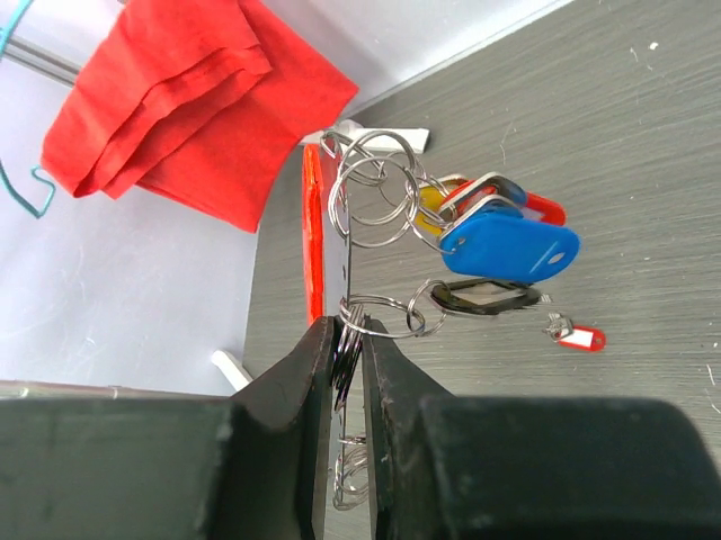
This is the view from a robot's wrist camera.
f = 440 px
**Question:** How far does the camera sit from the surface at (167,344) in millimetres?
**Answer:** 819

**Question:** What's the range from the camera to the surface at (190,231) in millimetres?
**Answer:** 873

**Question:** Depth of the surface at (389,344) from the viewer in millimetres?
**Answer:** 116

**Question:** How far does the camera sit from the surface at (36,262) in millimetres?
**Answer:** 690

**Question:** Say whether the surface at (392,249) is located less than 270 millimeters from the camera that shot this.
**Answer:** no

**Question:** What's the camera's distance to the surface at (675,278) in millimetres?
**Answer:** 390

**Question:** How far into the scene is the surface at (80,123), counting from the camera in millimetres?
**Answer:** 521

